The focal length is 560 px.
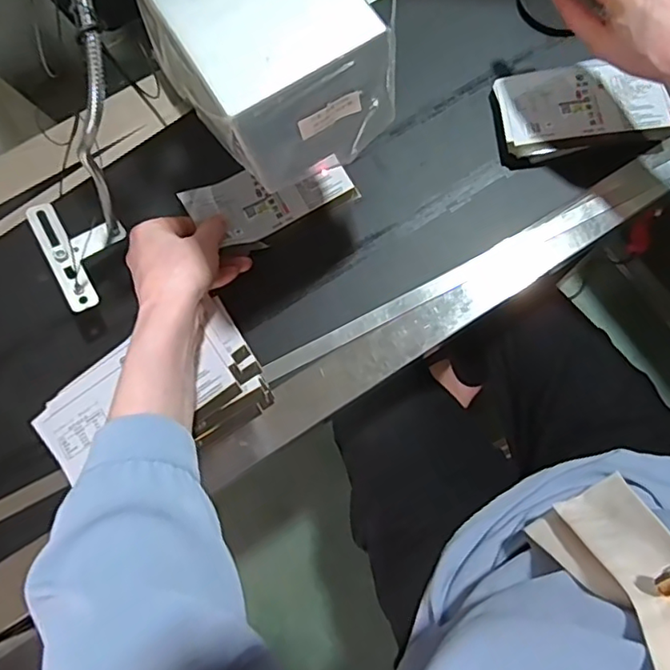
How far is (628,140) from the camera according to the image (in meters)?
0.473

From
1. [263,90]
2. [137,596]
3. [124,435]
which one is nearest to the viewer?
[263,90]

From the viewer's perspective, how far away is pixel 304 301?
51.7 cm

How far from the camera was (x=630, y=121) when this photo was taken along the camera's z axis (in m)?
0.473

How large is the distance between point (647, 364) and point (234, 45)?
42.80 inches

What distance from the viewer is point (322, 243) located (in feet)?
1.715

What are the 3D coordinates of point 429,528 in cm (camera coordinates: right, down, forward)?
(10.6, 20.2, 63.4)

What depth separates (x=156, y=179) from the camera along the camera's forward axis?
55.7 cm

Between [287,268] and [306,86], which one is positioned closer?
[306,86]

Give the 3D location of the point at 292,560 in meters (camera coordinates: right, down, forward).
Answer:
(-0.069, 0.410, 1.151)

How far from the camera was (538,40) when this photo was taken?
1.688ft

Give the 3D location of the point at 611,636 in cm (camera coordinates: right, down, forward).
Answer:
(13.6, 14.4, 28.4)

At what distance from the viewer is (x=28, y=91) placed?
1157mm

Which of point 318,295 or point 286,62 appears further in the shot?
point 318,295

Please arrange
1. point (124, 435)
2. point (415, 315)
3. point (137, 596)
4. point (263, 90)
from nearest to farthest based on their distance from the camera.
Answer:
point (263, 90), point (137, 596), point (124, 435), point (415, 315)

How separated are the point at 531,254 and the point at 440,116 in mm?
165

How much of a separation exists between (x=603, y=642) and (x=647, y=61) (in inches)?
14.33

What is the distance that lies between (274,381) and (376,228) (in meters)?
0.168

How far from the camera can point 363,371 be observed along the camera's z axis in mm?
507

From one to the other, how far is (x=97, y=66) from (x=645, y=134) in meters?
0.464

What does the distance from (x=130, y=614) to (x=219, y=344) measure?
0.229m

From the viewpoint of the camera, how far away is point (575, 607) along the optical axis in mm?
320

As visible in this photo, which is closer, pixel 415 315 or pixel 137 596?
pixel 137 596
